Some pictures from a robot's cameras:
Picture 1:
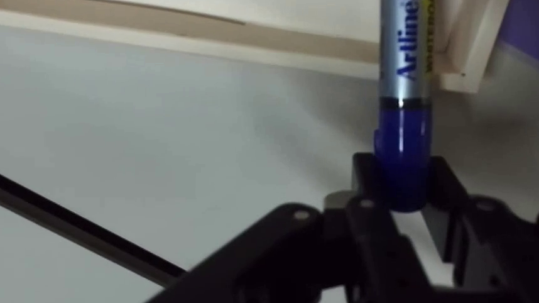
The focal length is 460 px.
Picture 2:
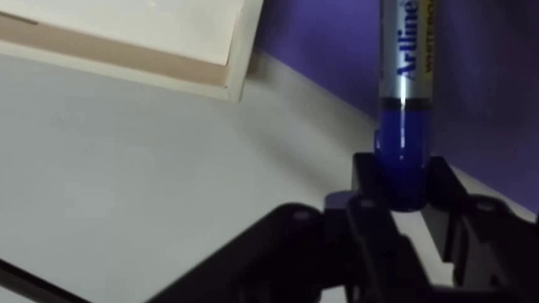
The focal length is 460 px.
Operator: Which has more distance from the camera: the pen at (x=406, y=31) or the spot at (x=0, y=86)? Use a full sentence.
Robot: For the spot at (x=0, y=86) versus the pen at (x=406, y=31), the deeper object is the spot at (x=0, y=86).
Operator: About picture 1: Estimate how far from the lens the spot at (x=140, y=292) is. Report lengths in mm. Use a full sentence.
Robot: Looking through the camera, the spot at (x=140, y=292) is about 275 millimetres away.
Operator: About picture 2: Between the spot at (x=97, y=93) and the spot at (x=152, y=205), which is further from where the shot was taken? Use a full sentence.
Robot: Of the spot at (x=152, y=205) and the spot at (x=97, y=93), the one farther from the camera is the spot at (x=152, y=205).
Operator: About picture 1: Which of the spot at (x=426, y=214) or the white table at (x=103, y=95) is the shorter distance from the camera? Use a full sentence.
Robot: Between the white table at (x=103, y=95) and the spot at (x=426, y=214), the nearer to the camera turns out to be the spot at (x=426, y=214).
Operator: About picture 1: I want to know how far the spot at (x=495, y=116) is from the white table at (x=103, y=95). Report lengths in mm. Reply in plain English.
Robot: Straight-line distance, the spot at (x=495, y=116) to the white table at (x=103, y=95): 172 millimetres.
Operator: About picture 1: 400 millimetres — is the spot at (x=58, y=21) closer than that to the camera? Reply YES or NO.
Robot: YES.
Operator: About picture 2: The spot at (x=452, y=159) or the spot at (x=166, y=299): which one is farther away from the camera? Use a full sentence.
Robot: Between the spot at (x=166, y=299) and the spot at (x=452, y=159), the one that lies farther from the camera is the spot at (x=452, y=159).
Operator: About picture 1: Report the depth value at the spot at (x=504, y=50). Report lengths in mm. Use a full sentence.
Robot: The photo places the spot at (x=504, y=50) at a depth of 178 millimetres.
